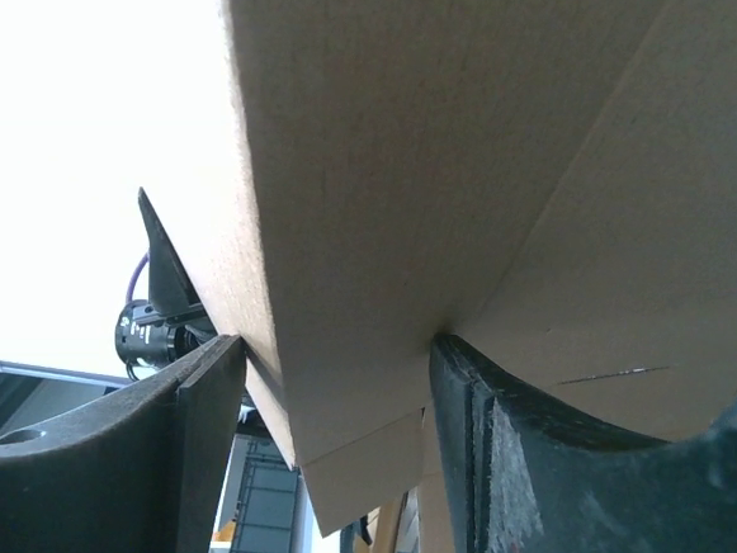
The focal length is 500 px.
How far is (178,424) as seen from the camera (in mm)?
104

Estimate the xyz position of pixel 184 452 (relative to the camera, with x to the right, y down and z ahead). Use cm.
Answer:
(-3.9, 3.7, 10.3)

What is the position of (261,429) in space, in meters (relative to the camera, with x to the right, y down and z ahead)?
(-0.137, 0.196, 0.636)

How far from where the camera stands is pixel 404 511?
37.48 inches

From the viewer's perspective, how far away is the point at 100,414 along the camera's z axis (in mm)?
83

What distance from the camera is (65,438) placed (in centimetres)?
6.8

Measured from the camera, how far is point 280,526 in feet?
8.622

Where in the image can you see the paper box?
(464, 138)

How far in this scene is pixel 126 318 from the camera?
0.392 m

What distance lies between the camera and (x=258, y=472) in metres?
2.840

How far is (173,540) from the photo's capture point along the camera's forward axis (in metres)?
0.101
